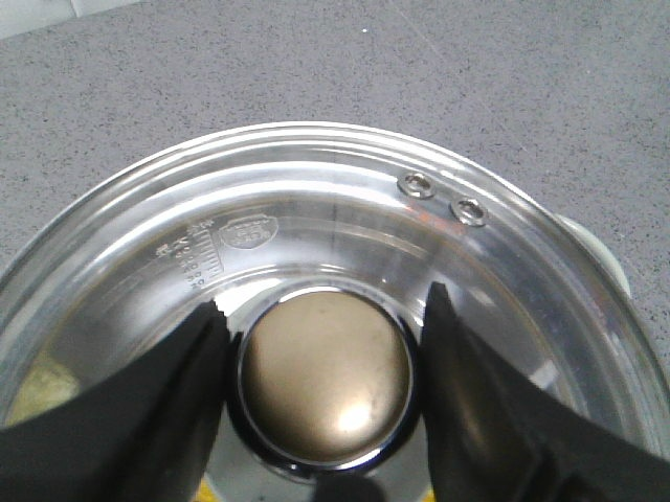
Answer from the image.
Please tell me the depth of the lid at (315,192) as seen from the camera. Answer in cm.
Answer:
16.2 centimetres
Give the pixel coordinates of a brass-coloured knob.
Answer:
(326,378)
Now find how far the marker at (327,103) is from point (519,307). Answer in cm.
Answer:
I don't see the marker anywhere in the frame.
